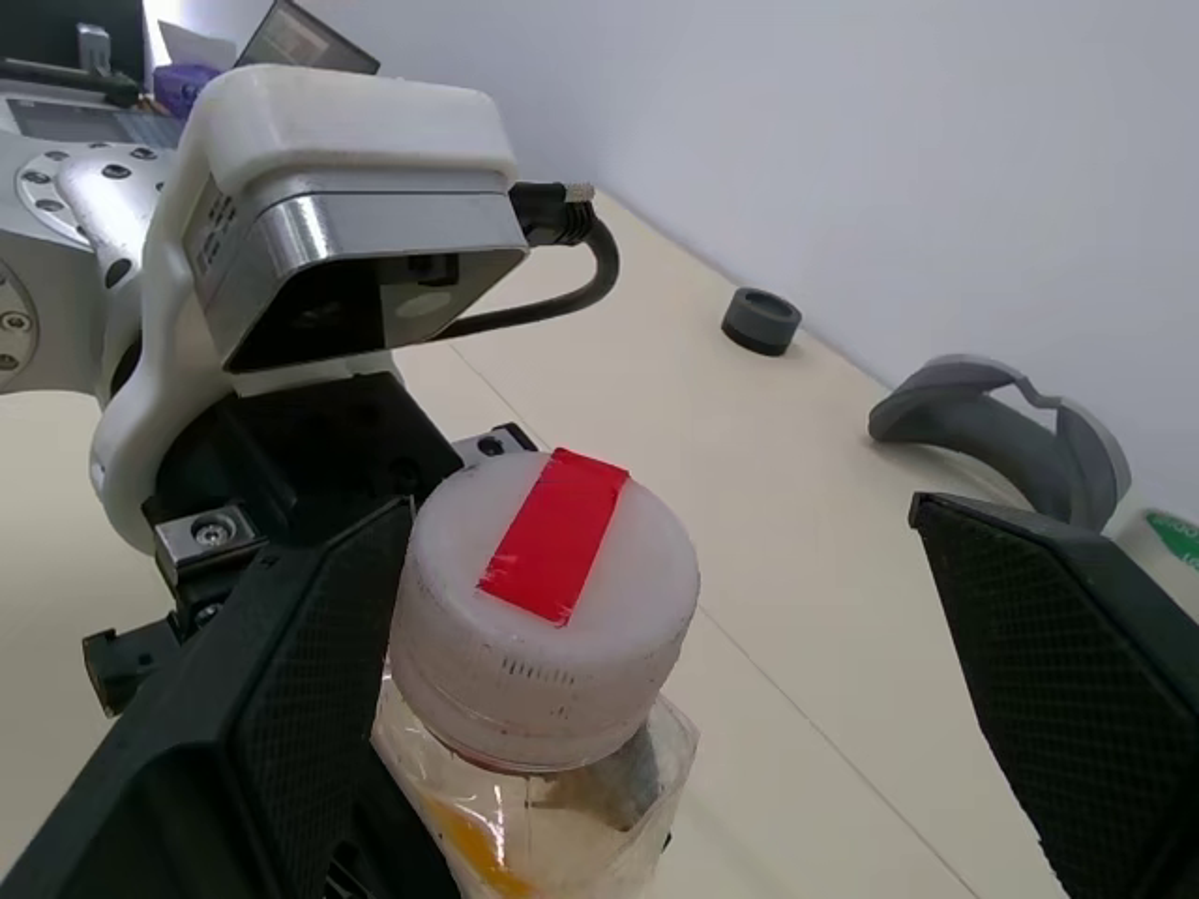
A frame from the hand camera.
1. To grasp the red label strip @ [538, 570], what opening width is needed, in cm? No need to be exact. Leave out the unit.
1
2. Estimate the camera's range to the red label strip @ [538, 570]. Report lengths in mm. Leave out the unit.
93
